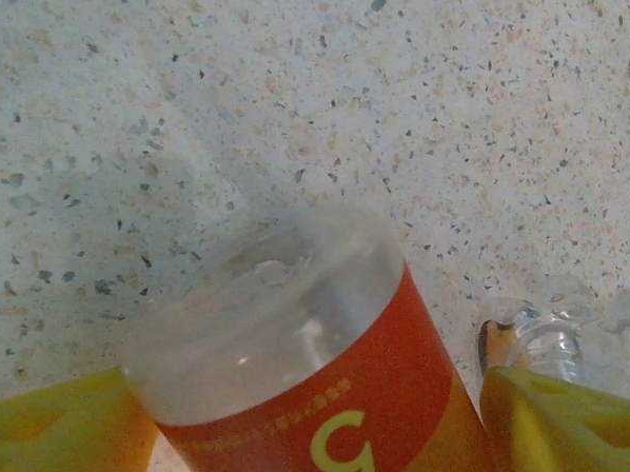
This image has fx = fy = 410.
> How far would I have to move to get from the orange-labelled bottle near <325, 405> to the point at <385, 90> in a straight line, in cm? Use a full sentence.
A straight line from the orange-labelled bottle near <325, 405> to the point at <385, 90> would be 9.6 centimeters long.
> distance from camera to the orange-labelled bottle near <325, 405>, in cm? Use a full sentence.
Looking through the camera, the orange-labelled bottle near <325, 405> is about 6.1 centimeters away.
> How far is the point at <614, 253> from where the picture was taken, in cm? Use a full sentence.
The camera is separated from the point at <614, 253> by 17.5 centimeters.
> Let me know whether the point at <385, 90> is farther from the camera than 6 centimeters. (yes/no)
Yes
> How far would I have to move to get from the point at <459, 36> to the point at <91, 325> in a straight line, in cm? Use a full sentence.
The actual distance between the point at <459, 36> and the point at <91, 325> is close to 13.8 centimeters.
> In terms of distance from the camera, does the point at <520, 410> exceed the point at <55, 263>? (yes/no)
No
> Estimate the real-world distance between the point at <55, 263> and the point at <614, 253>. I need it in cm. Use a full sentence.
In the real scene, the point at <55, 263> and the point at <614, 253> are separated by 20.6 centimeters, point to point.
